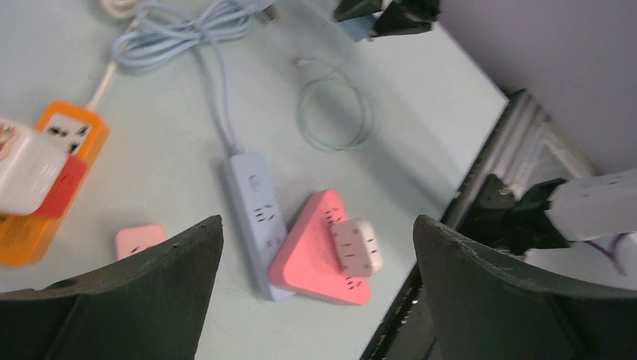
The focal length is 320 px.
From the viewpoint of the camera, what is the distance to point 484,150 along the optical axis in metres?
0.575

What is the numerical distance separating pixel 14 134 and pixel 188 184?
0.606 ft

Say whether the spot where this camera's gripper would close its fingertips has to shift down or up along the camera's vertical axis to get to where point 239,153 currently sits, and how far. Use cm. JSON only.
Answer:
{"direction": "up", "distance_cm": 5.2}

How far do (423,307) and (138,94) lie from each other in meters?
0.470

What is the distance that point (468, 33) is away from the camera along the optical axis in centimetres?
61.8

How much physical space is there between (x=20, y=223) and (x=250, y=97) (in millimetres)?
270

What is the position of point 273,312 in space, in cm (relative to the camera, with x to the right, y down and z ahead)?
(-5.7, 16.0, 39.1)

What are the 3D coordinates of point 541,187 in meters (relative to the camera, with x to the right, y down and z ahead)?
(0.294, 0.009, 0.428)

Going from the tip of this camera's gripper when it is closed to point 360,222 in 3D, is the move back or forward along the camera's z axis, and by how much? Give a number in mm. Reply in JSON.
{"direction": "forward", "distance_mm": 208}

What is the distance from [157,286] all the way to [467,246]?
0.093 metres

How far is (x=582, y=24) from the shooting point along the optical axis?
505 millimetres

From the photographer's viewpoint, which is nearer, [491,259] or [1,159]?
[491,259]

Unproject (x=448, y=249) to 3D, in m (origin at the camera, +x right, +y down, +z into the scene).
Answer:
(0.042, 0.023, 0.107)

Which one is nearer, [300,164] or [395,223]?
[300,164]

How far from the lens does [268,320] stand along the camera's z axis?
38.7 cm

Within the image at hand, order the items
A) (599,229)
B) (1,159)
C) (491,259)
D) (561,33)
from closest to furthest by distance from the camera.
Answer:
(491,259) < (1,159) < (599,229) < (561,33)

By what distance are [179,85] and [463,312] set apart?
1.315 ft

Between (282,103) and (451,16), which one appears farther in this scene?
(451,16)

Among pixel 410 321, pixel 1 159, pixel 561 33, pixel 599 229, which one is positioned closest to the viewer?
pixel 1 159

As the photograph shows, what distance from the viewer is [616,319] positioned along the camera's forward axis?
0.049 m

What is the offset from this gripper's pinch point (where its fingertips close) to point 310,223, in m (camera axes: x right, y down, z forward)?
(-0.010, 0.032, 0.230)

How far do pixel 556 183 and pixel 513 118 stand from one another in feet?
0.806

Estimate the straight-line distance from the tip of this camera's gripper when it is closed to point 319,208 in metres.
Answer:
0.244

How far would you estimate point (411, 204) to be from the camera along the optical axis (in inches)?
19.43

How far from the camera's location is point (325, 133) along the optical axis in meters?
0.458

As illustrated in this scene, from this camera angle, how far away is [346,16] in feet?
1.263

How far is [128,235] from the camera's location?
0.325m
